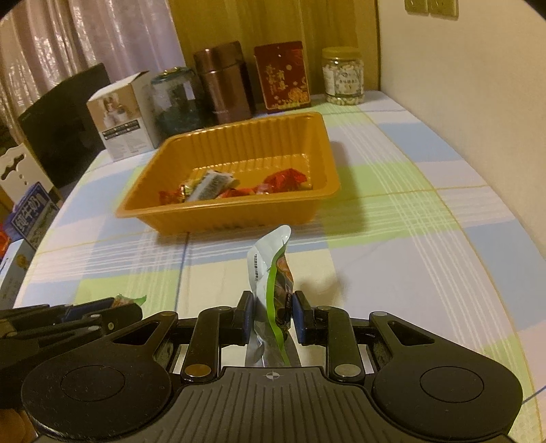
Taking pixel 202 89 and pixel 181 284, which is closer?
pixel 181 284

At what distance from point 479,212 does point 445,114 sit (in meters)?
0.229

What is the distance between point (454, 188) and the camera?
304mm

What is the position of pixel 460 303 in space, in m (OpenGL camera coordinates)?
(0.186, -0.068, -0.198)

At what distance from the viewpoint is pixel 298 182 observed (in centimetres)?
31.7

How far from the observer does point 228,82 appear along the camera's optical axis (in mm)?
481

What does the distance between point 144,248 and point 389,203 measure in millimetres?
335

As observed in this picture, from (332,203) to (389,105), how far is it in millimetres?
402

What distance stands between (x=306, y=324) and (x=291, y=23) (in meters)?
0.662

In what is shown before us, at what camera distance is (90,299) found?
0.903ft

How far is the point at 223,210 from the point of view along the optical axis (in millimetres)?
274

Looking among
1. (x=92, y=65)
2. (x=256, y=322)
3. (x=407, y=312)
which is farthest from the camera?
(x=92, y=65)

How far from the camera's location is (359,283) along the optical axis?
240mm

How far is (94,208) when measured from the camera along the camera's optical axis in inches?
16.66

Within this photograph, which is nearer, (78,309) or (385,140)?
(78,309)

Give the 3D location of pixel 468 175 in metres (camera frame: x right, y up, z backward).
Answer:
(0.318, 0.098, -0.318)

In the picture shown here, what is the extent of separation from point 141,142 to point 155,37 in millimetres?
1068

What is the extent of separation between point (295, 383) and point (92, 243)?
1.405 ft

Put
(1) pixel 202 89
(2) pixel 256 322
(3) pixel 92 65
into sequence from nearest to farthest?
(2) pixel 256 322, (1) pixel 202 89, (3) pixel 92 65

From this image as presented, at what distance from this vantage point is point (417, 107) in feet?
1.494

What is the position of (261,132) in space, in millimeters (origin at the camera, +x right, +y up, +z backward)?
(-19, 168, -393)

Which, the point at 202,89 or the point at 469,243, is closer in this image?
the point at 469,243

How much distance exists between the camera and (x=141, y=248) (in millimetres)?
326
